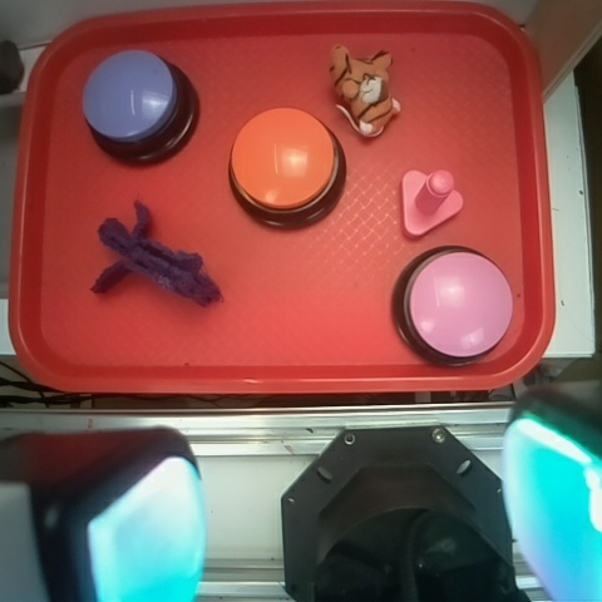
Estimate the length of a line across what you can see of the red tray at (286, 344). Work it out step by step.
True span ≈ 39.9 cm
Edge pixels: (16, 202), (548, 193)
Span in pixels = √((548 - 16)² + (202 - 193)²) = 532 px
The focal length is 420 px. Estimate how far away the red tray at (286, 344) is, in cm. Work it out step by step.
Distance = focal length · true span / span in pixels = 420 · 39.9 / 532 = 31.5 cm
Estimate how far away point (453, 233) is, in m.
0.311
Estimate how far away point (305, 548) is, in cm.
26.1
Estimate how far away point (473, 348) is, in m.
0.277
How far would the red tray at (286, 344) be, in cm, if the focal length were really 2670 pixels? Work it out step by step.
Distance = focal length · true span / span in pixels = 2670 · 39.9 / 532 = 200.2 cm
